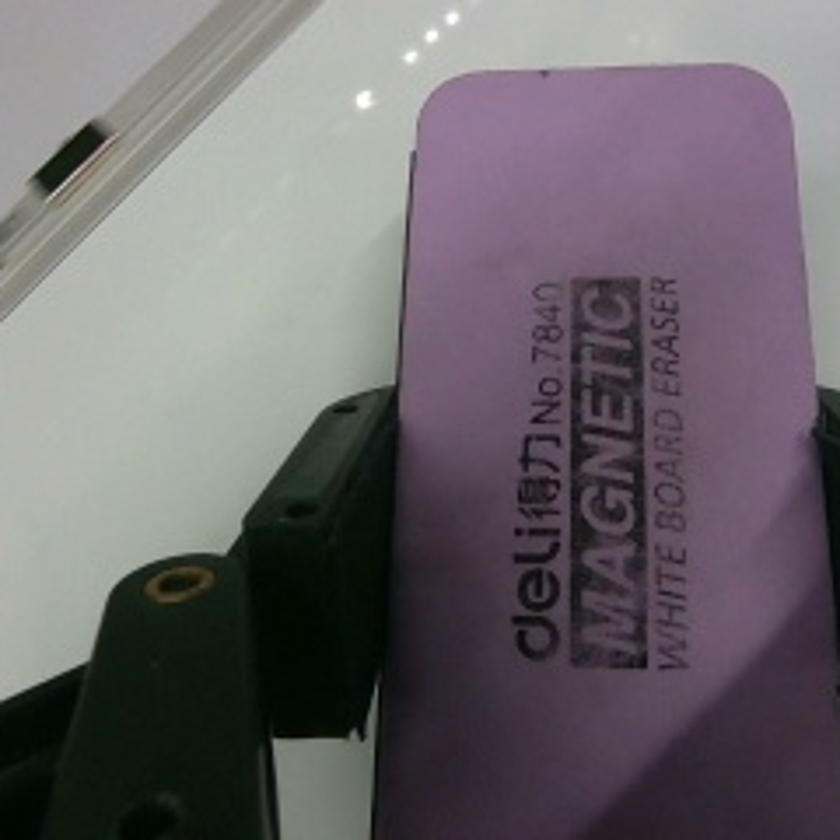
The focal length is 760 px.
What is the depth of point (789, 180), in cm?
9.0
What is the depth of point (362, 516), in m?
0.074
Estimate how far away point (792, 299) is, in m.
0.086
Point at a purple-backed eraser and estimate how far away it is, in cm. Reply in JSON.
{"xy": [610, 705], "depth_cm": 7.6}
